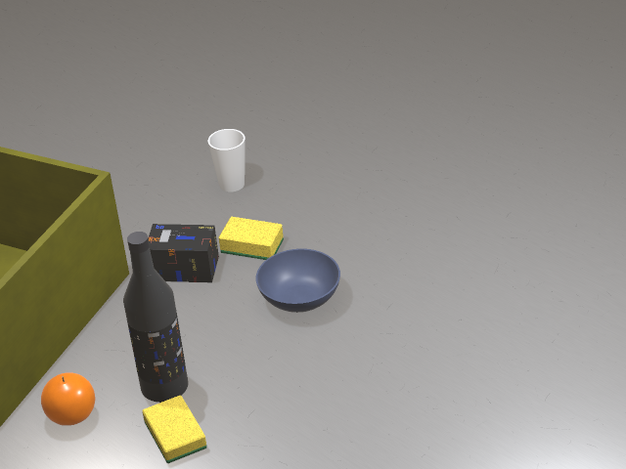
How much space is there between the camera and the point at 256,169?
102.67 inches

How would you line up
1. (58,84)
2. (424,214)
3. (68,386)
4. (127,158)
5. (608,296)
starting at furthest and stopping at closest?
1. (58,84)
2. (127,158)
3. (424,214)
4. (608,296)
5. (68,386)

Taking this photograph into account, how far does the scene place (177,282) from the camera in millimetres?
2360

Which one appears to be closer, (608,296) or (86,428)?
(86,428)

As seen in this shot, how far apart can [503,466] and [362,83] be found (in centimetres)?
107.3

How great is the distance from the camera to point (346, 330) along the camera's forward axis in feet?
7.342

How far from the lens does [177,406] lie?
6.848ft

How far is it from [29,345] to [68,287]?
0.402ft

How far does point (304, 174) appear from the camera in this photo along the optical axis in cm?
258.6

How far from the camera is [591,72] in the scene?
2800 millimetres

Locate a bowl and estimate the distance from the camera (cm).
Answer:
(298, 279), 233.6 cm

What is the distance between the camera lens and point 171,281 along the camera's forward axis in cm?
236.3

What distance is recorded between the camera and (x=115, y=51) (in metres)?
2.988

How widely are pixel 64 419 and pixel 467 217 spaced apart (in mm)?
820

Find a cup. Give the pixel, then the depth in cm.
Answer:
(228,158), 249.9 cm

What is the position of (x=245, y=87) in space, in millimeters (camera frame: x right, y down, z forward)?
(-140, -307, 2839)

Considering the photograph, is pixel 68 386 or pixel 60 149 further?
pixel 60 149

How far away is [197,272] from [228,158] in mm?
261

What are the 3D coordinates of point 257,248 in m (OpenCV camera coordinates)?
(-0.097, 0.025, 2.381)
